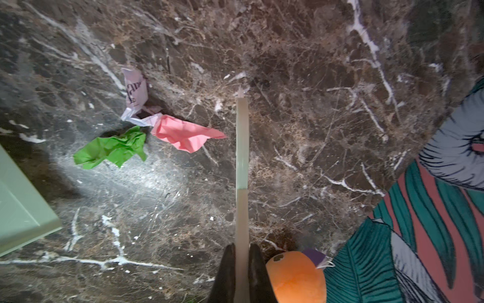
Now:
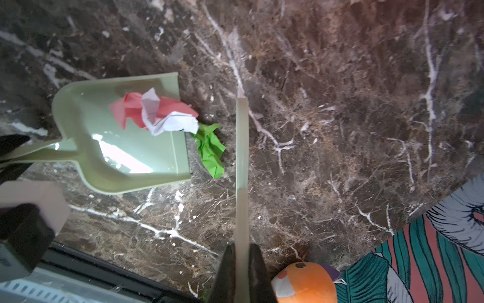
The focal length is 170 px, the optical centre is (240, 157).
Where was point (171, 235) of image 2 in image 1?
[120, 263]
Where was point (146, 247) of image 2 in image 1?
[99, 282]
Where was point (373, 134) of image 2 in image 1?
[307, 90]
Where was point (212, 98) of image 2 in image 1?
[92, 105]
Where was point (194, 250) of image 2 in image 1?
[154, 271]
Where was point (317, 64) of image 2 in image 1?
[199, 29]
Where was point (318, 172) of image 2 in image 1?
[258, 151]
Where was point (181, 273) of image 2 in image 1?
[150, 298]
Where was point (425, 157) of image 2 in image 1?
[385, 98]
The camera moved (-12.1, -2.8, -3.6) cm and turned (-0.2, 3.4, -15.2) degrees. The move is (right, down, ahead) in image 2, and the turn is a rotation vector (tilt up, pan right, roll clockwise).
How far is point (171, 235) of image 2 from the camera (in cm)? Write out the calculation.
In image 1: (120, 263)
Lens distortion: small, but non-square pixels can throw off triangulation
Depth by eye ≈ 29.2 cm
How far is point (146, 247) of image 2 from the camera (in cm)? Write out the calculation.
In image 1: (99, 282)
Lens distortion: small, but non-square pixels can throw off triangulation
Depth by eye ≈ 29.2 cm
